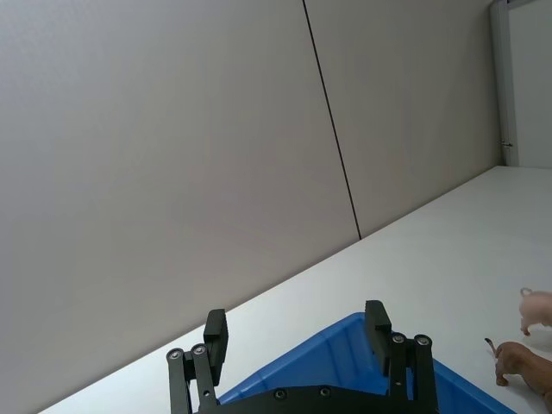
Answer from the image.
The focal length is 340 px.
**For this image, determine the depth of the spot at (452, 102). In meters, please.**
0.703

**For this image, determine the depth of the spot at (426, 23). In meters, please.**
0.640

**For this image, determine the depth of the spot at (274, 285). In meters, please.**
0.589

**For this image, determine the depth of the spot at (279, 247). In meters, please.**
0.583

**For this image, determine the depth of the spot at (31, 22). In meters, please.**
0.389

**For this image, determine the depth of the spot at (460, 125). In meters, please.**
0.725

